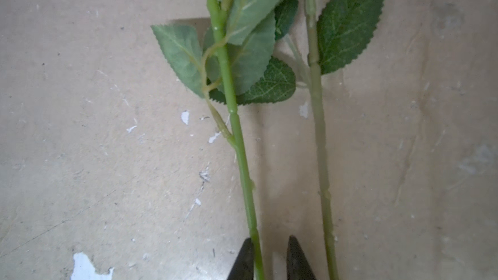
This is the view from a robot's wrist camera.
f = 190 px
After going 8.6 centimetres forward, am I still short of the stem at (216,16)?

No.

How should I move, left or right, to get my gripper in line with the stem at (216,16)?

Confirmed: left.

